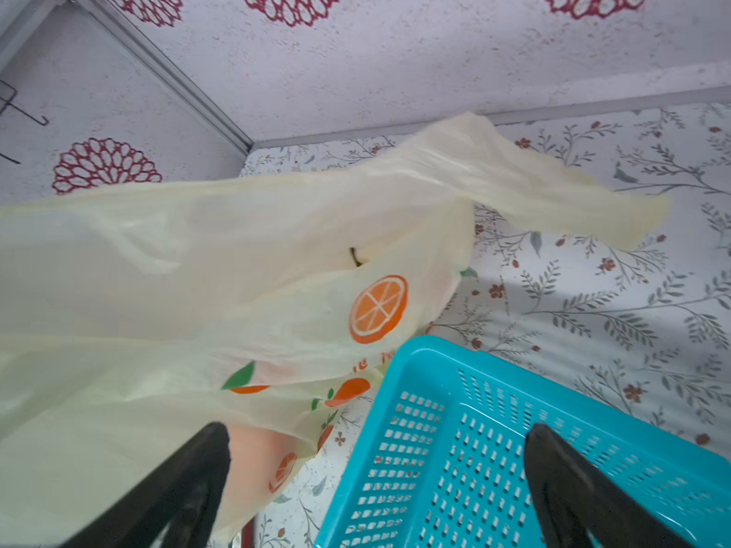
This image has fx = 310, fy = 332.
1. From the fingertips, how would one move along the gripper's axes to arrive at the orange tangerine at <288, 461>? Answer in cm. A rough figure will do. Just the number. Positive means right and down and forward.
(-8, 19, 11)
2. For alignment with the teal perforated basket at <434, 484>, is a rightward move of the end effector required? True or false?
true
